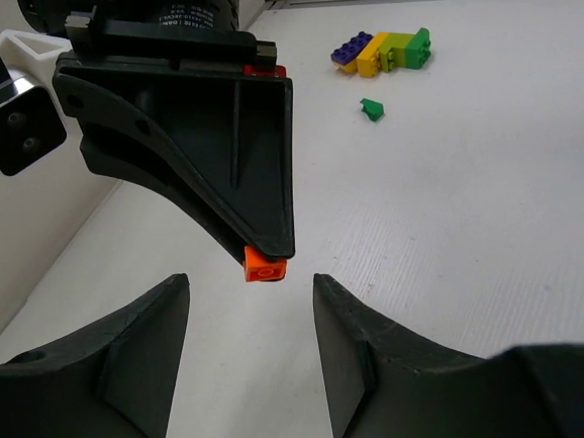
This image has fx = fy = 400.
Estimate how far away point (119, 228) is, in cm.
58.0
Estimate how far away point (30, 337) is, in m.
0.52
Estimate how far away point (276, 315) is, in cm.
41.7
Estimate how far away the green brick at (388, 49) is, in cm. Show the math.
Physical size ≈ 3.5 cm
Edge pixels: (379, 47), (404, 54)
Apparent size = √((404 − 379)² + (54 − 47)²) = 26 px
Distance = focal length × physical size / apparent size = 400 × 3.5 / 26 = 53.8 cm
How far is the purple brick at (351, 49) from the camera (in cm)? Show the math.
Physical size ≈ 6.8 cm
Edge pixels: (335, 61), (371, 35)
Apparent size = √((371 − 335)² + (61 − 35)²) = 44 px
Distance = focal length × physical size / apparent size = 400 × 6.8 / 44 = 61.8 cm
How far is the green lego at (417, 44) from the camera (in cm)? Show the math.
Physical size ≈ 5.4 cm
Edge pixels: (416, 69), (419, 30)
Apparent size = √((419 − 416)² + (69 − 30)²) = 39 px
Distance = focal length × physical size / apparent size = 400 × 5.4 / 39 = 55.4 cm
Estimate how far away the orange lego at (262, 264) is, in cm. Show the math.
Physical size ≈ 1.7 cm
Edge pixels: (244, 264), (286, 264)
Apparent size = 286 − 244 = 42 px
Distance = focal length × physical size / apparent size = 400 × 1.7 / 42 = 16.2 cm
